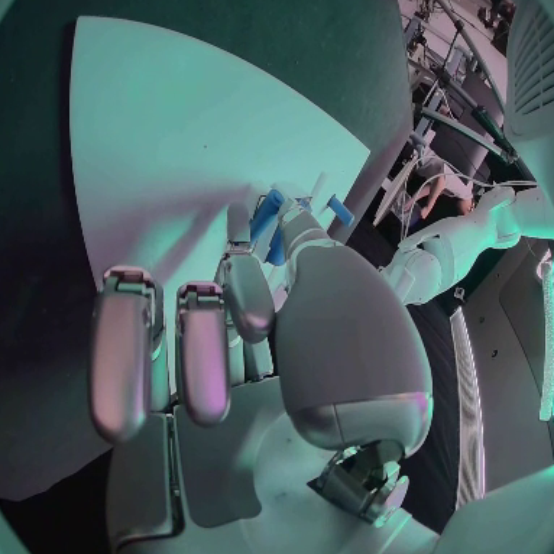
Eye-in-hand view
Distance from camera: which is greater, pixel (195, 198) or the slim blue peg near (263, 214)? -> slim blue peg near (263, 214)
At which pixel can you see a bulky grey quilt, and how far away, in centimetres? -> Not in this picture.
